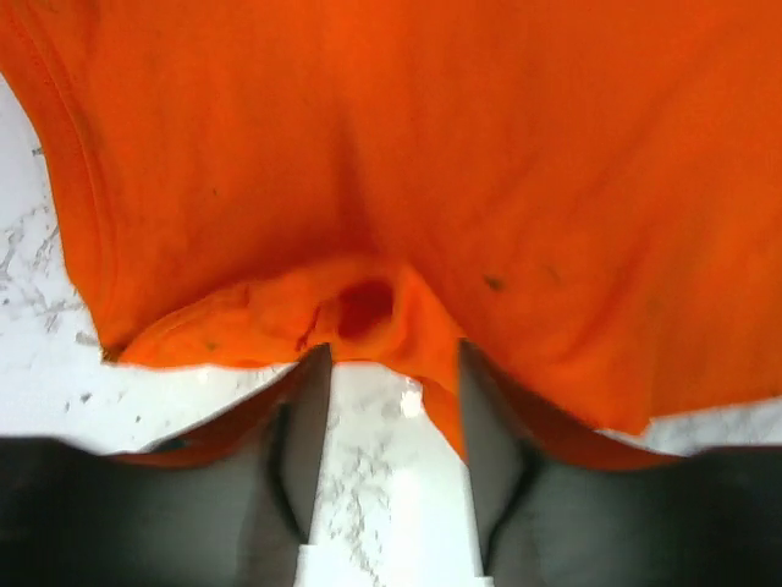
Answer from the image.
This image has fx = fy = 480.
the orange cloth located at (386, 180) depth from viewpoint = 24cm.
